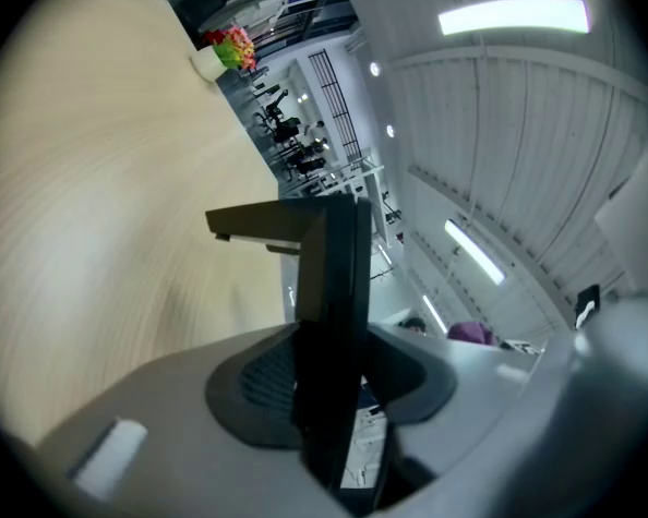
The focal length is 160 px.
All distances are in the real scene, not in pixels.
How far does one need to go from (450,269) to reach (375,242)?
162.4 cm

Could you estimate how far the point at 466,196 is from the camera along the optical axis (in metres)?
1.771

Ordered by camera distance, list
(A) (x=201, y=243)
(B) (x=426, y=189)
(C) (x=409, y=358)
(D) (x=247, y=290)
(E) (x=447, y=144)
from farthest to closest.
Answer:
(B) (x=426, y=189) → (E) (x=447, y=144) → (D) (x=247, y=290) → (A) (x=201, y=243) → (C) (x=409, y=358)

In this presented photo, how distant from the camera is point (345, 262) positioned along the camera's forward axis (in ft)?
0.281

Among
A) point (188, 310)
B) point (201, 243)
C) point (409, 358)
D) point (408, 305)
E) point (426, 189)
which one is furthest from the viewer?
point (408, 305)

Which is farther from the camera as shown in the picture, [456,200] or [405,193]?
[405,193]

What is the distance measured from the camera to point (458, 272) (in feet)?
8.851

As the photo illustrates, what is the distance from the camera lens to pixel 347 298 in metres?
0.085

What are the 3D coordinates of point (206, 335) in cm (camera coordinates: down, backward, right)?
(7.9, -14.0, -11.8)

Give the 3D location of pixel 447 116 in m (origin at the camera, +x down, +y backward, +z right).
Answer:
(-1.732, -1.295, 1.537)

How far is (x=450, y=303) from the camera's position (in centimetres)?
341.8

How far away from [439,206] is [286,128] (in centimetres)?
446.7

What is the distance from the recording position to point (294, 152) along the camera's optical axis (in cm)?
446.7

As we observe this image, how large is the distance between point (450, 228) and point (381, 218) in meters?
1.226

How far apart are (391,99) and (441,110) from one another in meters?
0.856

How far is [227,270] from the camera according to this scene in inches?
8.31

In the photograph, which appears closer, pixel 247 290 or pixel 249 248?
pixel 247 290

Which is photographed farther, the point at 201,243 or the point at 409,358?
the point at 201,243

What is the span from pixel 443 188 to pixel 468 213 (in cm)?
61.6

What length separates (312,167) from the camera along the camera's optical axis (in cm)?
399.6

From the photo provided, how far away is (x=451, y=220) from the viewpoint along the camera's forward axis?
1963 mm

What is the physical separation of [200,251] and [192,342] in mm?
107

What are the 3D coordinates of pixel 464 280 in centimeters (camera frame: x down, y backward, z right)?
(46.7, -262.1, 270.8)
